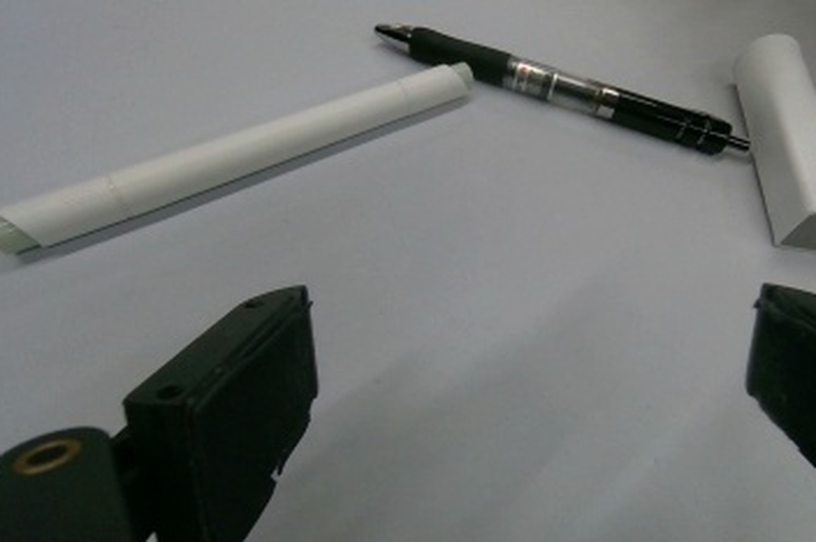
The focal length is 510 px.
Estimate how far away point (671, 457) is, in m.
0.127
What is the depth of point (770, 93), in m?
0.183
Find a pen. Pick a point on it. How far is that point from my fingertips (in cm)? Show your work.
Where the fingertips would meet: pixel (521, 311), depth ≈ 11.4 cm
Pen: pixel (559, 89), depth ≈ 18.6 cm
Forward = object depth - fingertip depth = 18.6 - 11.4 = 7.2 cm
Right of the fingertips ≈ 2.1 cm
Down from the fingertips ≈ -7.8 cm
Straight-line distance = sqrt(forward^2 + right^2 + down^2) = sqrt(7.2^2 + 2.1^2 + (-7.8)^2) = 10.8 cm
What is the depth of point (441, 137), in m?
0.177
